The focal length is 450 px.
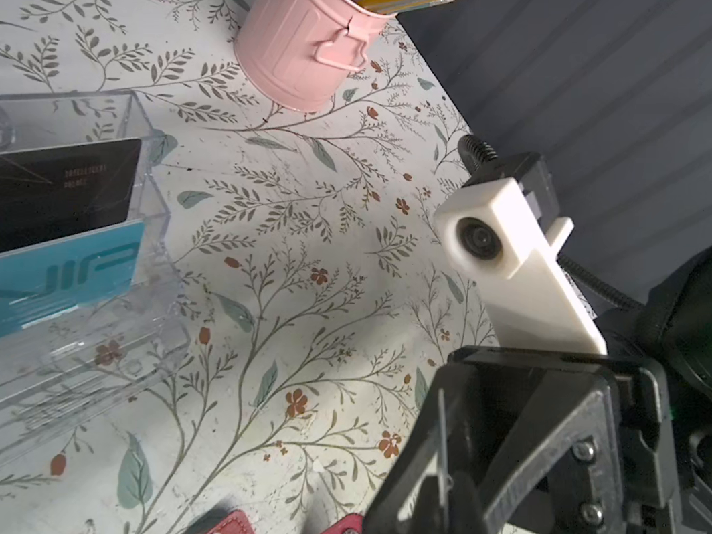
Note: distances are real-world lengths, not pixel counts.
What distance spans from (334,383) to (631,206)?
463 millimetres

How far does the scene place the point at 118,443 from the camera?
0.833 ft

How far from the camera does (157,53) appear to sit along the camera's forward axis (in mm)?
360

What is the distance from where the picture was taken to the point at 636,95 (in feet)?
1.611

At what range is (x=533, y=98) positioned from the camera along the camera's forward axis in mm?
571

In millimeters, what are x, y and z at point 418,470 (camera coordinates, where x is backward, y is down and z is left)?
(-163, 68, -24)

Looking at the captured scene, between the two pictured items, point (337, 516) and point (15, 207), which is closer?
point (15, 207)

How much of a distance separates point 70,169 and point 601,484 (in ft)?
0.750

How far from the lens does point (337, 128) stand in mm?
435

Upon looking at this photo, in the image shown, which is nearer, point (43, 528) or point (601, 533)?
point (601, 533)

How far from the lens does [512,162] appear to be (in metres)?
0.175

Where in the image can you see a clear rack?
(9,397)

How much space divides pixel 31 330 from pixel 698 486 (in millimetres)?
329

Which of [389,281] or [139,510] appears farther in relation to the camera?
[389,281]

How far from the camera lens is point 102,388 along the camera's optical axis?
258 mm

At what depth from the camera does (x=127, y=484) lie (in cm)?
24.9

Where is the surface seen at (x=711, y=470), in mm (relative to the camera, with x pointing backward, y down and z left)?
(-207, 100, -185)

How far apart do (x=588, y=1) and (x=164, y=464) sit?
1.930 feet
